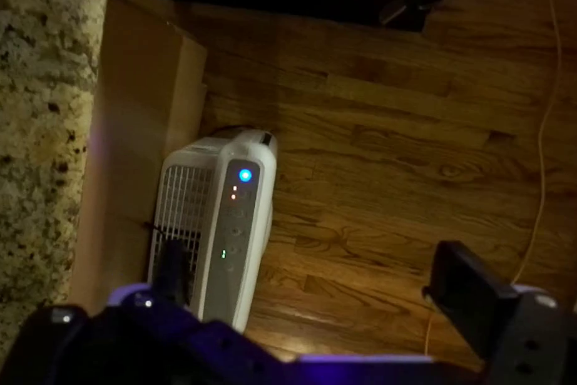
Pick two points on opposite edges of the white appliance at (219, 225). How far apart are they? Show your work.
True size ≈ 24.5 cm
Edges: (154, 215), (269, 234)
Apparent size = √((269 − 154)² + (234 − 215)²) = 117 px
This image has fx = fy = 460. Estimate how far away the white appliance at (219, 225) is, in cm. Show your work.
Distance from the camera = focal length × true size ÷ apparent size = 460 × 24.5 ÷ 117 = 96.3 cm
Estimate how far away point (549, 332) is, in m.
0.10
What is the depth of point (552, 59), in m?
1.15
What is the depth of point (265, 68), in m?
1.25
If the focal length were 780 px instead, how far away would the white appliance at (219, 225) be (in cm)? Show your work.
Distance from the camera = focal length × true size ÷ apparent size = 780 × 24.5 ÷ 117 = 163.3 cm
